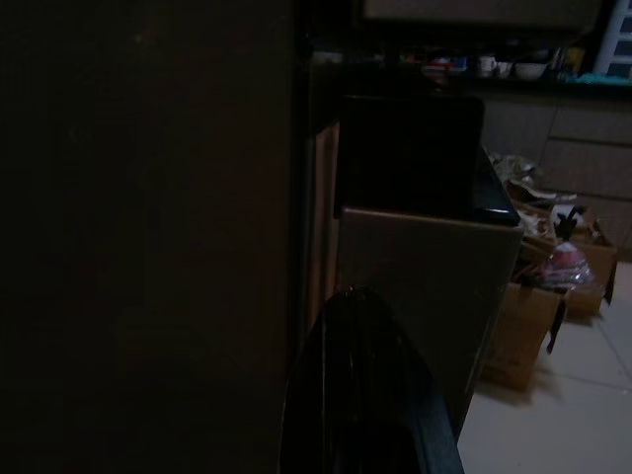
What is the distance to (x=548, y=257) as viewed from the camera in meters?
0.99

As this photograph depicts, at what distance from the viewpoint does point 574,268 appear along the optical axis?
39.23 inches
